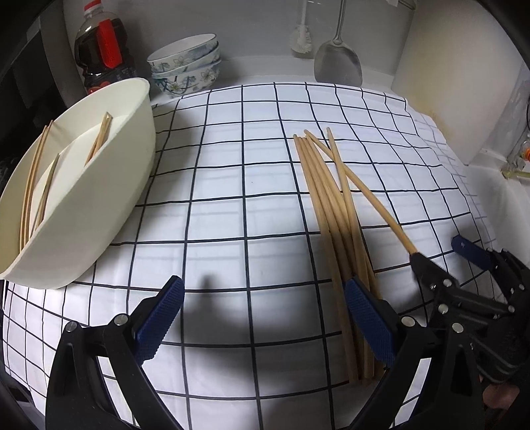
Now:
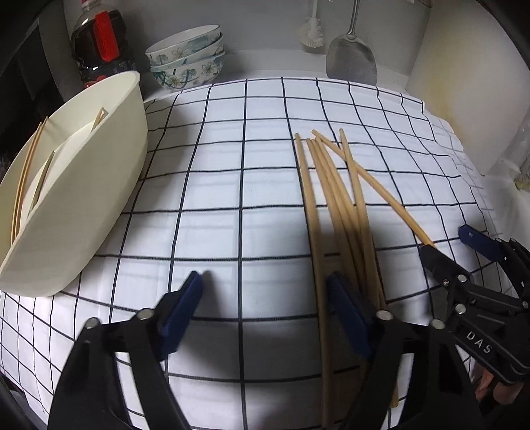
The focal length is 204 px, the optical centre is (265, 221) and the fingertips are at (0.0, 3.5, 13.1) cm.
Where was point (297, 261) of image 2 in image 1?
[295, 237]
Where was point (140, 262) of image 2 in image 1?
[156, 247]
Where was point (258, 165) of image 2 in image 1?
[257, 161]
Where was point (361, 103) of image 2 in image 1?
[347, 103]
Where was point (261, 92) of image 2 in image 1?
[256, 97]
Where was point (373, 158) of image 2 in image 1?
[357, 152]
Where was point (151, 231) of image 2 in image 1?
[165, 219]
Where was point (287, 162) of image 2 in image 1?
[282, 158]
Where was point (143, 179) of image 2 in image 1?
[153, 175]
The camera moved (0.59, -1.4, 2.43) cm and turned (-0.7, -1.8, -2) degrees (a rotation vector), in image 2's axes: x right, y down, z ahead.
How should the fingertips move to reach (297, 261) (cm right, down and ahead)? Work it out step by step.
In image 1: (295, 237)
Lens distortion: small
Without the rotation = (295, 237) rotated by (0.7, 1.8, 2) degrees = (301, 236)
Parallax in y = 236 − 261 = -25 px
Pixels from centre = 236 − 221 = 15 px
Depth = (focal length × move down − pixels from centre × move ahead) ÷ parallax = (204 × (-1.4) − 15 × 2.43) ÷ (-25) = (-285.6 − 36.45) ÷ (-25) = -322.05 ÷ (-25) = 12.9 cm
Right of the camera = (x − centre x) × depth ÷ focal length = (297 − 265) × 12.9 ÷ 204 = 2.0 cm
Down from the camera = (y − centre y) × depth ÷ focal length = (261 − 221) × 12.9 ÷ 204 = 2.5 cm
Offset = (right, down, depth) − fingertips = (2.0, 2.5, 12.9) − (0.0, 3.5, 13.1) = (2.0, -1.0, -0.2) cm
Would closing now pinch that exact spot? maybe
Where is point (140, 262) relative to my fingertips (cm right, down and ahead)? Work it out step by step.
In image 1: (156, 247)
Lens distortion: too large to triangulate
Depth by eye ≈ 12.5 cm
Right of the camera ≈ -9.0 cm
Down from the camera ≈ 3.0 cm
Offset = (right, down, depth) − fingertips = (-9.0, 3.0, 12.5) − (0.0, 3.5, 13.1) = (-9.0, -0.5, -0.6) cm
Would closing now pinch that exact spot? no
